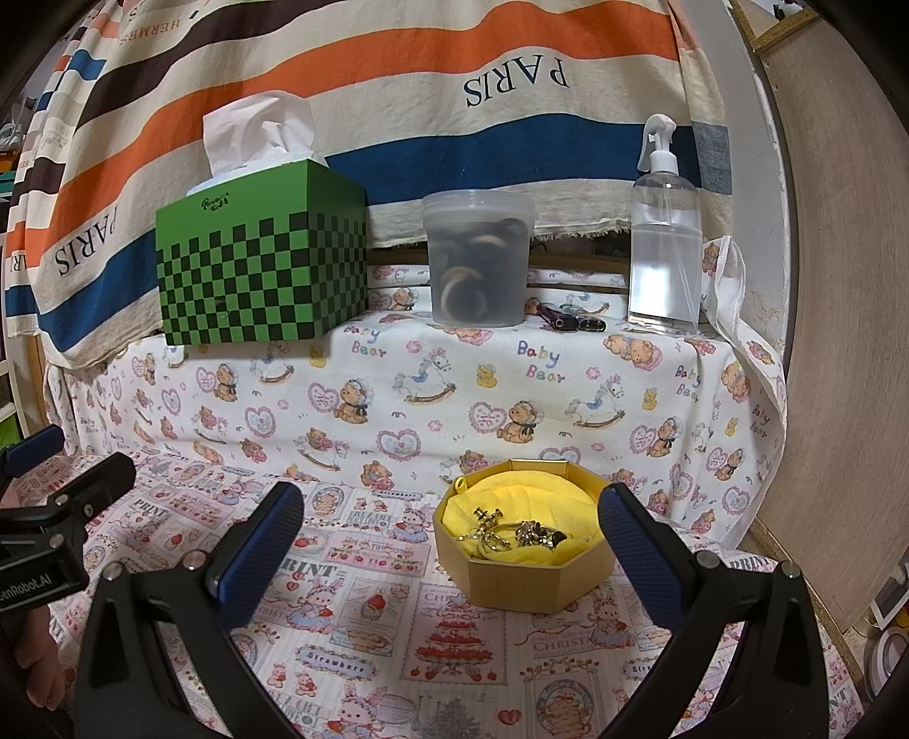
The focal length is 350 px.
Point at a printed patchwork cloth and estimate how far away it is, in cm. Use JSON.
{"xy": [361, 622], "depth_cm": 16.3}
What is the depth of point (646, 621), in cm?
15.1
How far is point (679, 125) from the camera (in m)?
0.20
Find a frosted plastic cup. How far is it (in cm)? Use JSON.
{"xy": [478, 232], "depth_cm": 23.7}
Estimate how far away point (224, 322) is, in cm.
23.6
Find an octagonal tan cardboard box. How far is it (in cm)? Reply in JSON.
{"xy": [538, 588], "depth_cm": 16.1}
